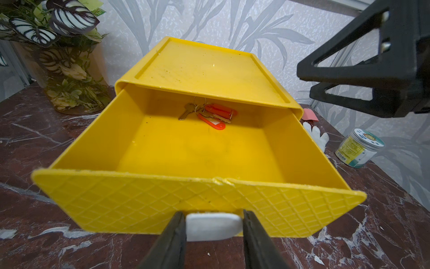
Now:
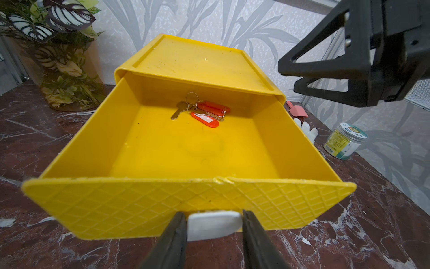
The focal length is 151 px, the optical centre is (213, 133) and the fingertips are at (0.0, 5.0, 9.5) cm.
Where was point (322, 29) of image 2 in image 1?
[352, 31]
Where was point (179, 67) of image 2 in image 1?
[185, 76]
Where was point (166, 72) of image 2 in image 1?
[171, 82]
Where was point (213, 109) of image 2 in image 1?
[220, 111]
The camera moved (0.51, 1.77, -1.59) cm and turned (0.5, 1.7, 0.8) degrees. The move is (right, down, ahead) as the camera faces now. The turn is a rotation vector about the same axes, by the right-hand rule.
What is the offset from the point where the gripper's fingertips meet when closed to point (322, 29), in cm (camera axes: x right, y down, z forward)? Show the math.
In image 1: (352, 31)
Lens distortion: small
With the camera's turn undone = (352, 31) rotated by (-0.5, -1.7, -0.8) degrees = (342, 34)
Parallax in x = 342 - 322 = 20 px
Pixels from centre = 342 - 213 = 129 px
Depth = (focal length * move right - pixels from centre * move ahead) / parallax = (151 * 0.51 - 129 * (-1.59)) / 20 = (77.01 - (-205.11)) / 20 = 282.12 / 20 = 14.1 cm
Right of the camera: about 10.2 cm
Down from the camera: about -9.1 cm
From the fingertips = (right, down, depth) - fingertips = (10.2, -9.1, 14.1) - (0.0, 5.0, 9.5) = (10.2, -14.1, 4.6) cm
Between the fingers? no
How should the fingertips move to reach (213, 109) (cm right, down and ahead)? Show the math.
In image 1: (220, 111)
Lens distortion: small
With the camera's turn undone = (220, 111) rotated by (-0.5, -1.7, -0.8) degrees = (215, 112)
Parallax in y = 112 - 109 = 3 px, too small to triangulate
Estimated depth: about 23.4 cm
Right of the camera: about -0.1 cm
Down from the camera: about -3.6 cm
From the fingertips = (right, down, depth) - fingertips = (-0.1, -3.6, 23.4) - (0.0, 5.0, 9.5) = (-0.1, -8.6, 13.9) cm
Between the fingers? no
